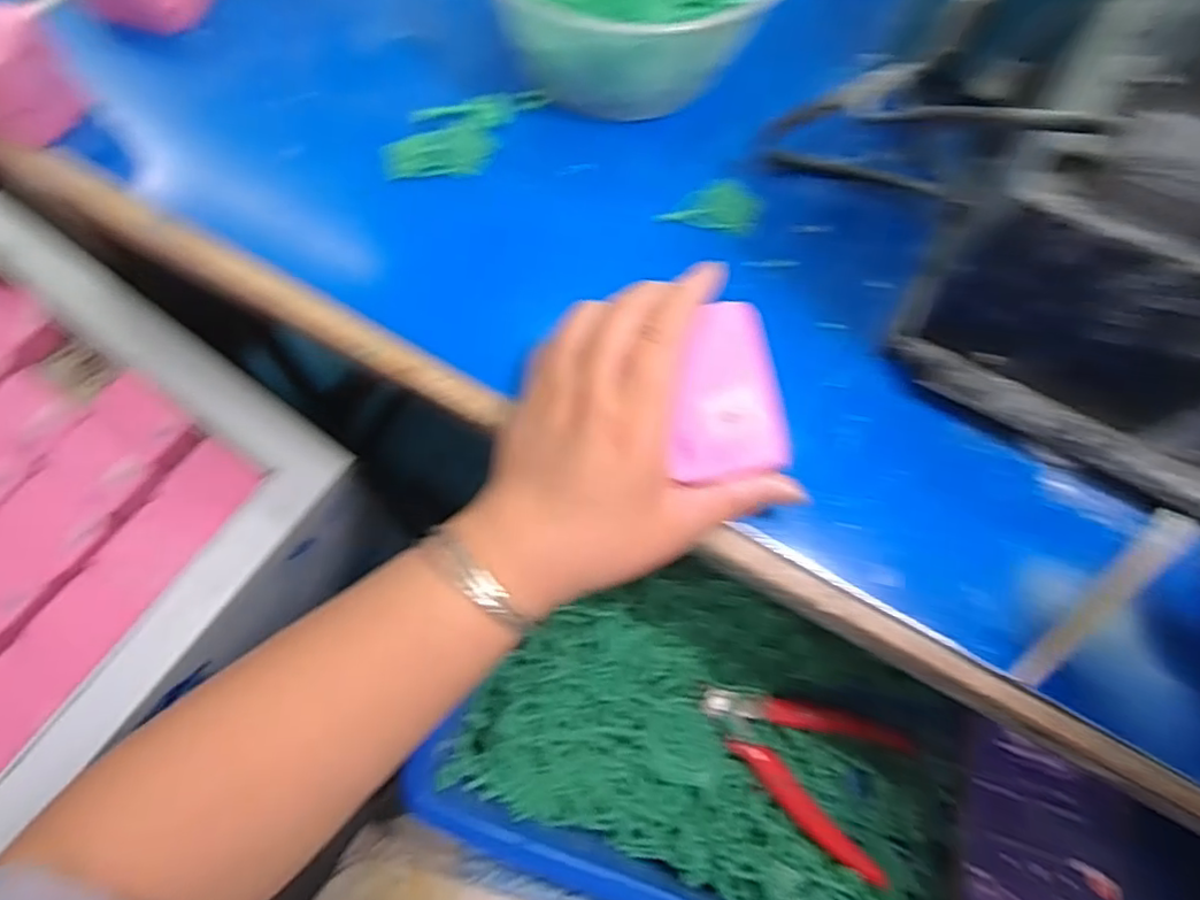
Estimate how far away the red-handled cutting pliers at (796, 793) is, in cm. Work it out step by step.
Edges: (702, 709), (913, 748)
Actual size parallel to the image plane ≈ 11.6 cm
Apparent size = √((913 − 702)² + (748 − 709)²) = 215 px
Focal length ≈ 690 px
Distance = focal length × actual size ÷ apparent size = 690 × 11.6 ÷ 215 = 37.2 cm
